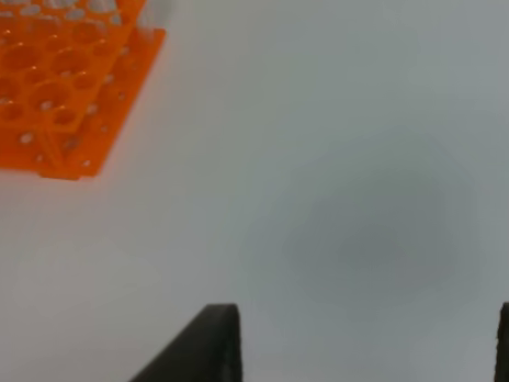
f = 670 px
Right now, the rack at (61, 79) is 38.7 cm from the gripper tips.
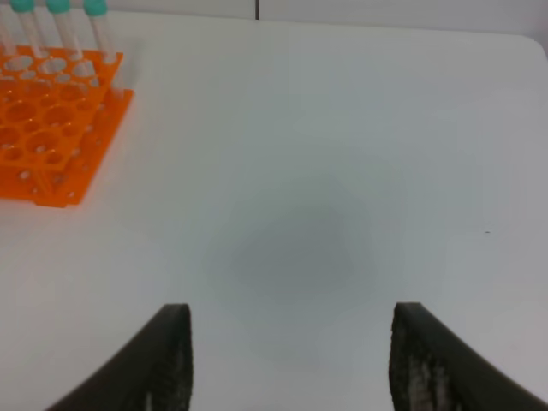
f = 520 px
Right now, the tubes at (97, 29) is 43.9 cm from the gripper tips.
